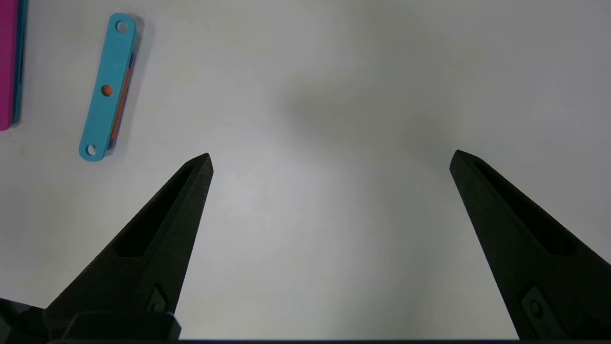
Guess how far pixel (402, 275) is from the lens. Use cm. Somewhere near 28.6 centimeters.
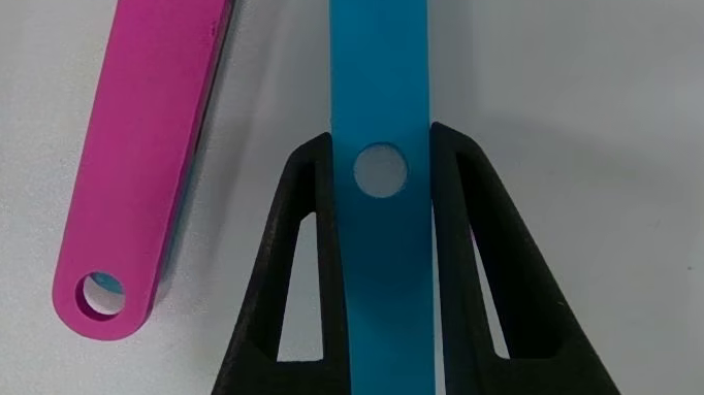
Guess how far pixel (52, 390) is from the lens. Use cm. Somewhere near 14.2 centimeters.
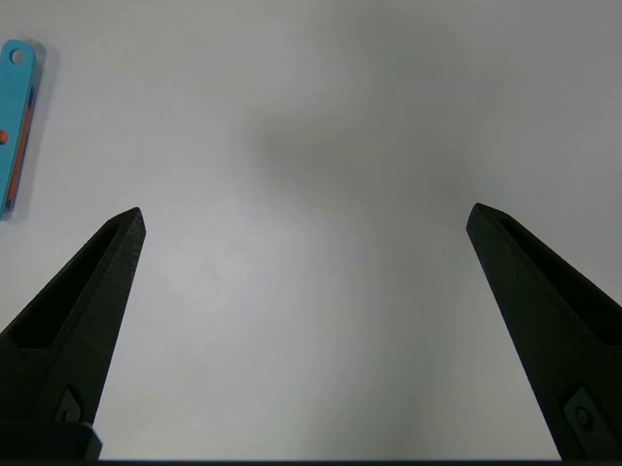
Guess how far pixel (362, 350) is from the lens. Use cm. Somewhere near 29.6 centimeters.
